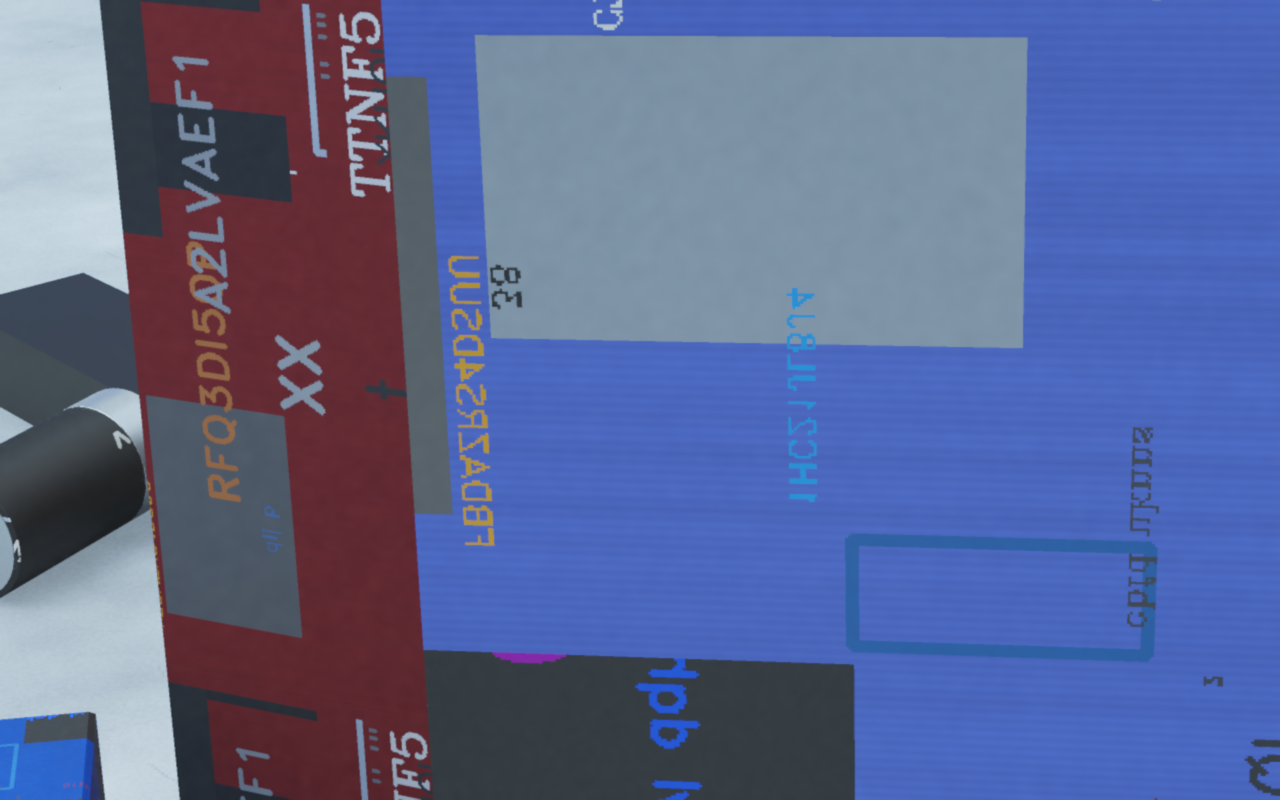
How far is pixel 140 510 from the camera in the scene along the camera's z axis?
1.976 feet

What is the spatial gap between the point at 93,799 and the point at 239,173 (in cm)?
8.0

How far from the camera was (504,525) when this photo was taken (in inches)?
7.44

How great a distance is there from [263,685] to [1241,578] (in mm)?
233

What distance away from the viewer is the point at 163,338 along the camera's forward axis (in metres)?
0.39

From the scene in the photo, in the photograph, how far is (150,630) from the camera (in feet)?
1.85

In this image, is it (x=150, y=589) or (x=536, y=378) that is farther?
(x=150, y=589)

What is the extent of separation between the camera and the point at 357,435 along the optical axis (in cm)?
37.7

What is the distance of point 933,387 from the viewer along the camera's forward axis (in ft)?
0.60

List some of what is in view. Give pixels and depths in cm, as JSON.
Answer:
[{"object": "battery", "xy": [70, 484], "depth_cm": 58.0}]

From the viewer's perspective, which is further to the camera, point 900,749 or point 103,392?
point 103,392

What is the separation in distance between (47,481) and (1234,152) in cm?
43.0

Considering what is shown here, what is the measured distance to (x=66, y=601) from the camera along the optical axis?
576 millimetres

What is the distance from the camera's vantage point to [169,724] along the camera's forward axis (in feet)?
1.73

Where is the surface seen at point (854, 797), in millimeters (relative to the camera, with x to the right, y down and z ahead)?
(14, 25, 193)

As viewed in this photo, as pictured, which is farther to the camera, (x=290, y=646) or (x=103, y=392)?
(x=103, y=392)

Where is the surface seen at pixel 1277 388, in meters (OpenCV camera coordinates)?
(0.038, -0.001, 0.179)

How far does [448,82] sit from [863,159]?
0.03 m
